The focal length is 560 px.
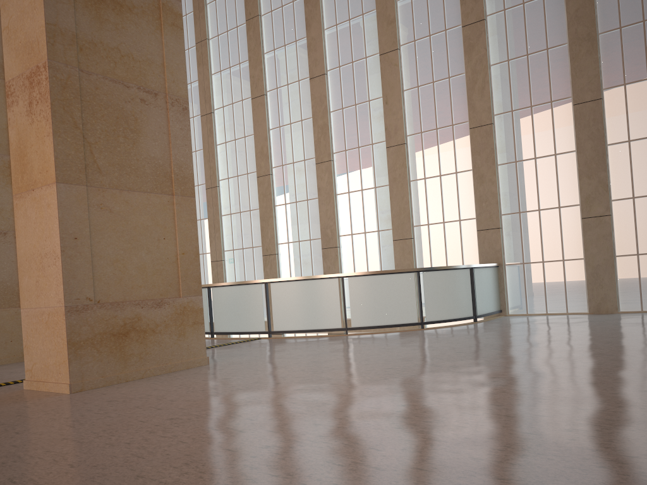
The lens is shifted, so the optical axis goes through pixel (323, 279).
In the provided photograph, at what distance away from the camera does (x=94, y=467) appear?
5.12m

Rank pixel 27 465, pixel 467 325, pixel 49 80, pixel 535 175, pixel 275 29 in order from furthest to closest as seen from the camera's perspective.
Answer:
pixel 275 29
pixel 535 175
pixel 467 325
pixel 49 80
pixel 27 465

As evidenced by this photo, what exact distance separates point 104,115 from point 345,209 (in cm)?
1313

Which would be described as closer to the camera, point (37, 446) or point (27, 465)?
point (27, 465)

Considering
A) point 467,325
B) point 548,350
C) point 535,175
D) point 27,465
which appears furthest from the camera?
point 535,175

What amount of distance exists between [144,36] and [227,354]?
706cm

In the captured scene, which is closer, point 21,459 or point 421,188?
point 21,459

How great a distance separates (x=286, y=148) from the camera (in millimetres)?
24016

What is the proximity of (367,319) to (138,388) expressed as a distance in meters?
7.90

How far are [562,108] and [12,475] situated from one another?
695 inches

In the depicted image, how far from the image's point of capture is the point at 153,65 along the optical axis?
11.1 metres

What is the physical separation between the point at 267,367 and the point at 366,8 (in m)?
16.5

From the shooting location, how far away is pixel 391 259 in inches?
836

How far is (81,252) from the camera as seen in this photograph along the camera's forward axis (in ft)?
31.5

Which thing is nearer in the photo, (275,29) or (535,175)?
(535,175)

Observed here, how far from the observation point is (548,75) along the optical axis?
17670 mm

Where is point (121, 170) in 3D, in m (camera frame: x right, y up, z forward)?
(-3.75, 2.01, 10.38)

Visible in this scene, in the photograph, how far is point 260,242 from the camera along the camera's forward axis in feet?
82.3

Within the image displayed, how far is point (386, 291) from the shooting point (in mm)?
15925

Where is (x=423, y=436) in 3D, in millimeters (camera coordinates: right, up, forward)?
(958, -1502, 5348)

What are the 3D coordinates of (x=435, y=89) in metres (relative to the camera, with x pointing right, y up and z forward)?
(3.98, 6.75, 19.95)

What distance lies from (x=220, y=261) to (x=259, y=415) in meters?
20.3

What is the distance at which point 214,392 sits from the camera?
8445 mm
